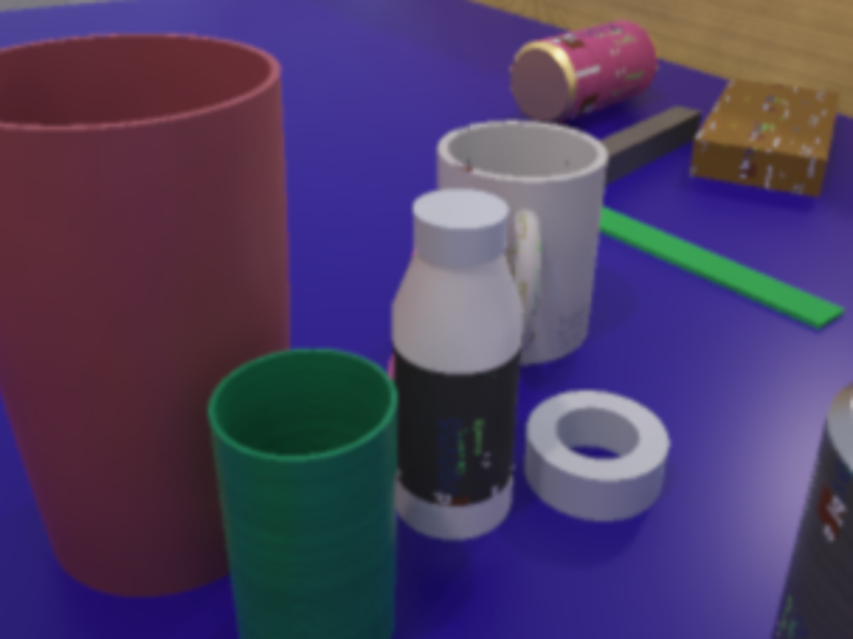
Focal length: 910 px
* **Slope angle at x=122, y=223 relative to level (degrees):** 89°
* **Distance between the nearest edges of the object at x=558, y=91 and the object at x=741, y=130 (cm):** 6.0 centimetres
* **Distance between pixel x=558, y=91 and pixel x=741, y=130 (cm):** 14.1 centimetres
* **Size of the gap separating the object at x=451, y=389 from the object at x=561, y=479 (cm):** 0.8 centimetres
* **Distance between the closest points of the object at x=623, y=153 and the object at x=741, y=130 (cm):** 0.9 centimetres
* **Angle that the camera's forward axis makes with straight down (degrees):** 59°
